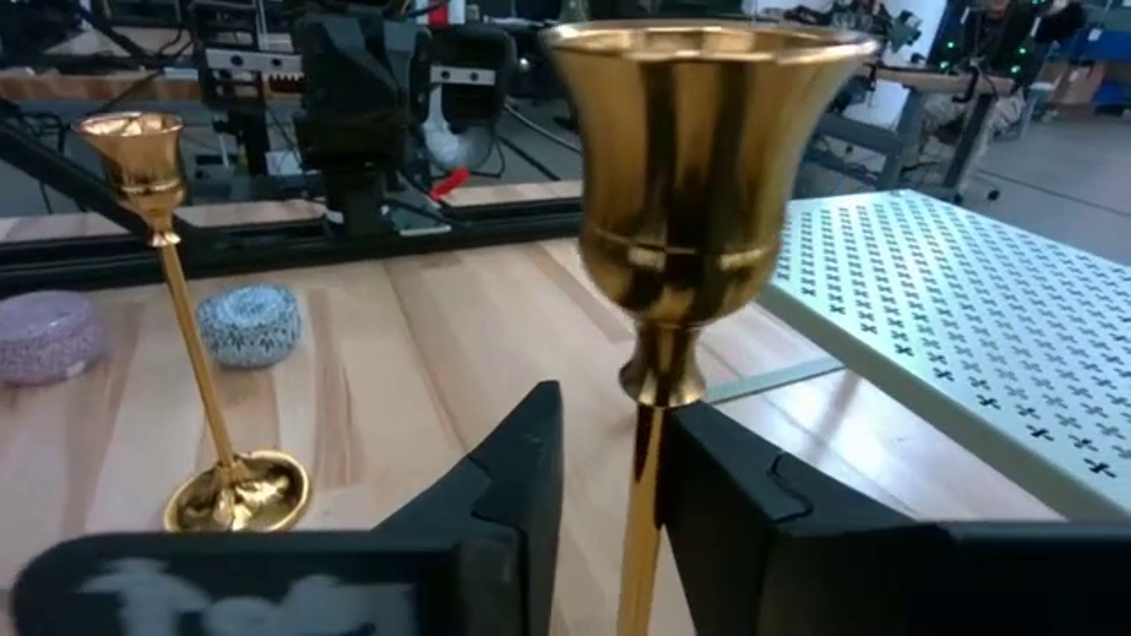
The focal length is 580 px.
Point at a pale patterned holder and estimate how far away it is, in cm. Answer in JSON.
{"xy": [53, 341], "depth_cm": 34.9}
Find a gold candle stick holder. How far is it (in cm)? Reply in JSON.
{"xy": [250, 495], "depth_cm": 28.1}
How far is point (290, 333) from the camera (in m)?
0.393
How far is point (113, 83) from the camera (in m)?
1.196
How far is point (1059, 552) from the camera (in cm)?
3.5
